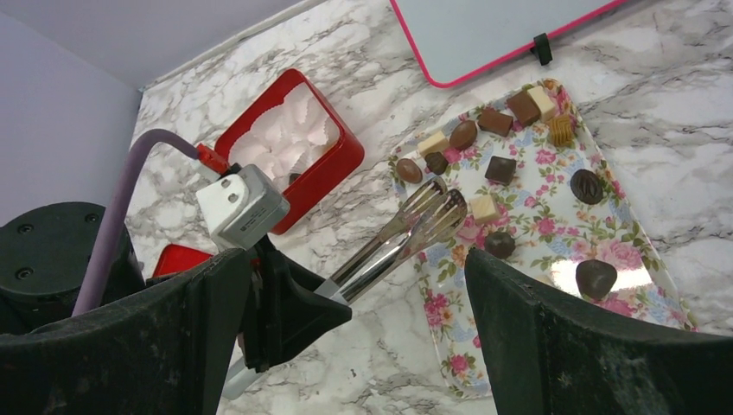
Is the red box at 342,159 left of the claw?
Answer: Yes.
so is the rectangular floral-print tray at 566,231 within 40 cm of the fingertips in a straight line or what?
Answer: Yes.
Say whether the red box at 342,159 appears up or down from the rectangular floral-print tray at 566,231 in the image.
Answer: up
